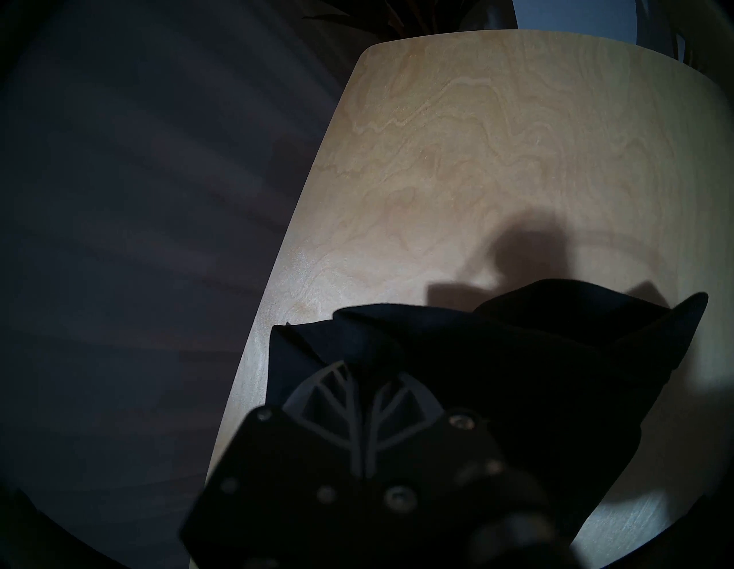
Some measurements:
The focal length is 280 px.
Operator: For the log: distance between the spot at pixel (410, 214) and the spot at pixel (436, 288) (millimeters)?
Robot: 67 mm
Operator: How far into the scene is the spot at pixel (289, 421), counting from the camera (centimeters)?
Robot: 7.4 cm
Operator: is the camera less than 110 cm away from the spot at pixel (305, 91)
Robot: yep
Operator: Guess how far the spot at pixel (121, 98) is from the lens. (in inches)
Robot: 17.9 in
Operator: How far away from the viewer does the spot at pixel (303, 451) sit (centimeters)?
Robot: 6.3 cm
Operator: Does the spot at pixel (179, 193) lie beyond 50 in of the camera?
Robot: nope
